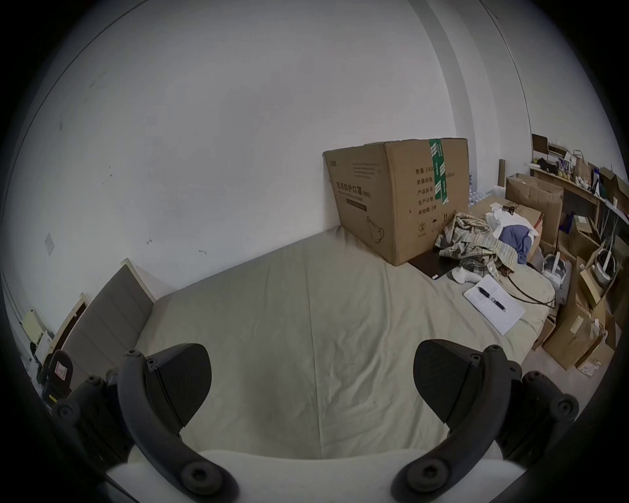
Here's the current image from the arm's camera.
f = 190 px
What's the distance to pixel x=192, y=261 from the camera position?
1) 1057 millimeters
2) 119 millimeters
3) 246 millimeters
4) 510 millimeters
Answer: 1
Roughly how far is pixel x=192, y=261 from pixel x=319, y=347 in the actual scene?
1) 507 millimeters
2) 256 millimeters
3) 1005 millimeters
Answer: 3
Checking: how far is pixel x=454, y=301 from my camera right now?
1) 497 millimeters
2) 727 millimeters
3) 1556 millimeters
4) 1064 millimeters
Answer: 1
